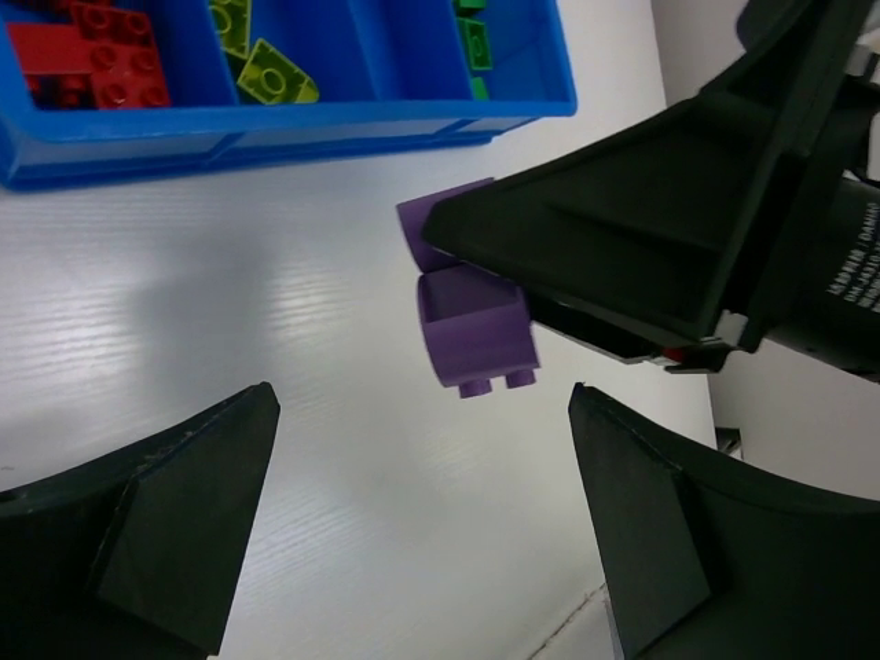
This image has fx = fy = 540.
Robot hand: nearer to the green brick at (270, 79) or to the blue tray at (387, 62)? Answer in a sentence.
Checking the green brick at (270, 79) against the blue tray, the one nearer my gripper is the green brick.
